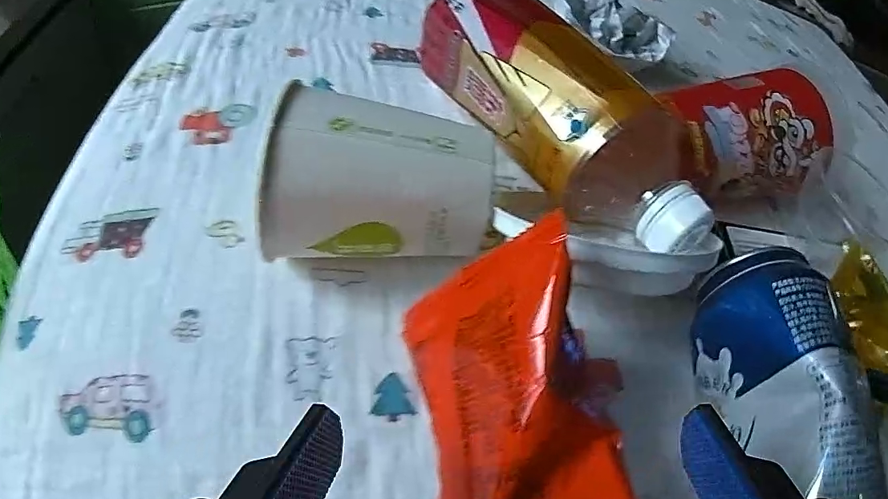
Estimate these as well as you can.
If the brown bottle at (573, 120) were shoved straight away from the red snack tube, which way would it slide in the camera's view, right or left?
Left

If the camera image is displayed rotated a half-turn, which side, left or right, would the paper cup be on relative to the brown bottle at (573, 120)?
Right

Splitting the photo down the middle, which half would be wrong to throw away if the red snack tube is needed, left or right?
Right

